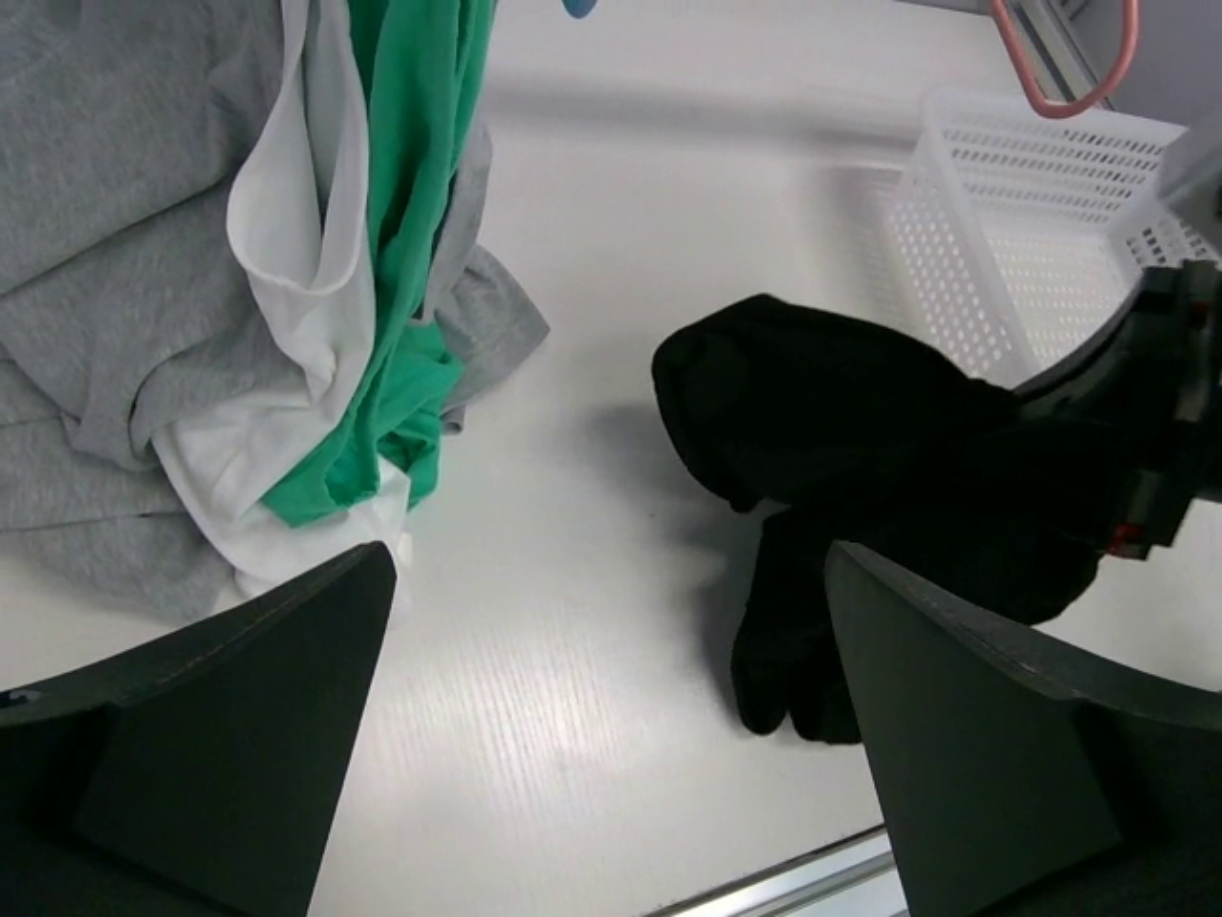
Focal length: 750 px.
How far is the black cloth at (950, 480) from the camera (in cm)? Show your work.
Actual size ≈ 16.2 cm
Endpoints: (764, 530), (1113, 438)
Size in pixels = sqrt((1113 - 764)^2 + (530 - 438)^2) = 361 px
Distance from the camera = focal length * actual size / size in pixels = 750 * 16.2 / 361 = 33.7 cm
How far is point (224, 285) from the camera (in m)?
0.277
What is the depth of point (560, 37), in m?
0.581
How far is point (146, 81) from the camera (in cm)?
28.6
